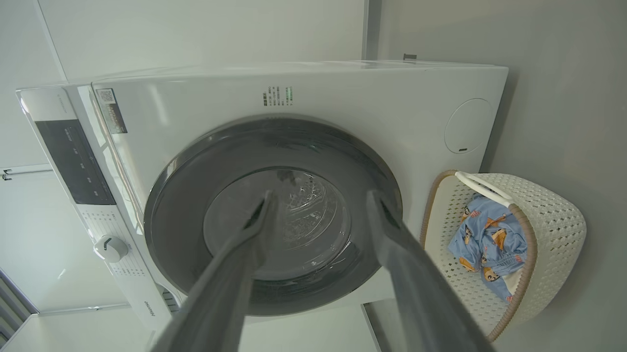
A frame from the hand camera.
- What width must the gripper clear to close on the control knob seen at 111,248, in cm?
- Maybe 5.3cm.
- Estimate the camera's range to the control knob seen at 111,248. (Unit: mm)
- The camera is 433mm from the control knob seen at 111,248.
